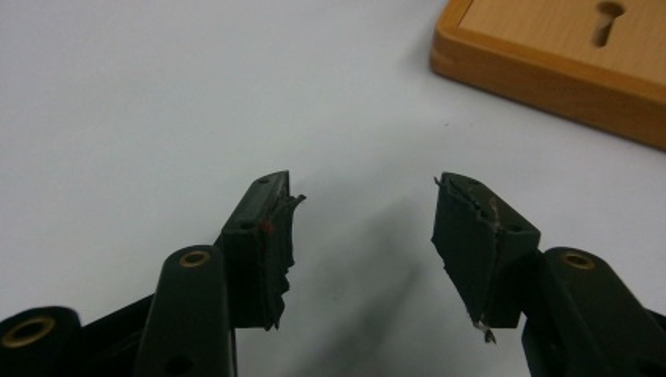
Q1. Please tell me the depth of pixel (492, 115) as seen from the camera. Roughly is fine. Tell me briefly.
A1. The z-distance from the camera to pixel (492, 115) is 143 mm.

Q2. I'd like the distance from the camera to pixel (241, 35). Roughly is fine. Tell me briefly.
A2. The depth of pixel (241, 35) is 182 mm.

Q3. Estimate the distance from the camera to pixel (118, 164). Roughly is fine. Tell me briefly.
A3. In camera coordinates, pixel (118, 164) has a depth of 154 mm.

Q4. Kindly provide the distance between pixel (421, 98) and pixel (349, 69). Roughly is fine. Tell me briefly.
A4. Straight-line distance, pixel (421, 98) to pixel (349, 69): 38 mm.

Q5. Tell me how far into the scene pixel (627, 29) sits, measured from the camera. Roughly is fine. Use a full sentence.
A5. From the viewpoint of this photo, pixel (627, 29) is 129 mm away.

